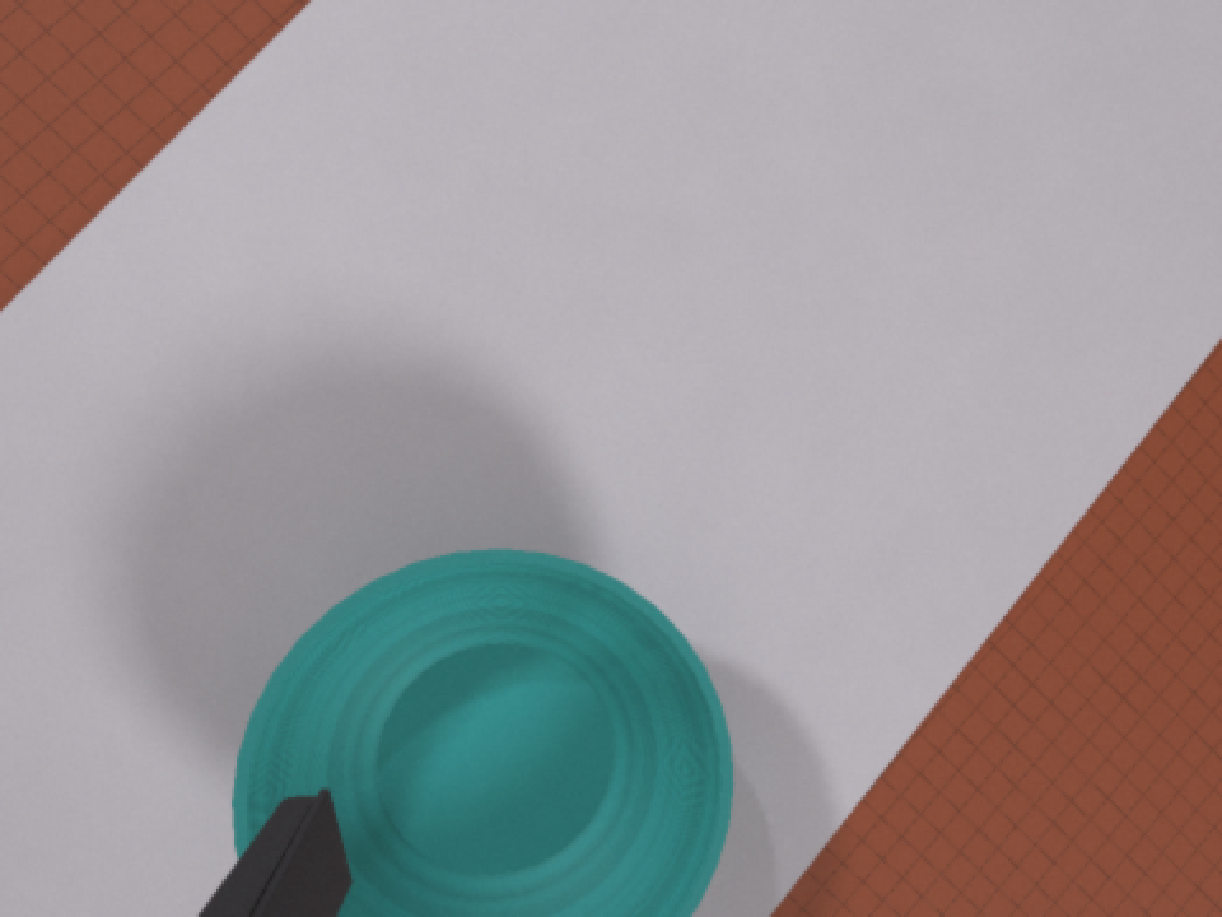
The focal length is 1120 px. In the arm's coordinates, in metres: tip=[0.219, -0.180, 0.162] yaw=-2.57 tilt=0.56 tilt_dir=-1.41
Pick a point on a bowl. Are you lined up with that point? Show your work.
Bowl: pixel (500, 745)
Where the gripper would land: (644, 633)
Gap right in the image ≈ -0.035 m
Gap up in the image ≈ -0.032 m
Image right, in the arm's axes = (cos(yaw), sin(yaw)) = (cos(-2.57), sin(-2.57)) = (-0.841, -0.541)
Image up, in the arm's axes = (-sin(yaw), cos(yaw)) = (0.541, -0.841)
Move = gap right · image right + gap up · image up = -0.035 · (-0.841, -0.541) + (-0.032) · (0.541, -0.841) = (0.012, 0.046) m
New position = tip + move = (0.219, -0.180) + (0.012, 0.046) = (0.231, -0.134) m
Length of the move = √(0.012² + 0.046²) = 0.048 m
Lined up (within 0.02 m)? 0.048 ≥ 0.02, so no
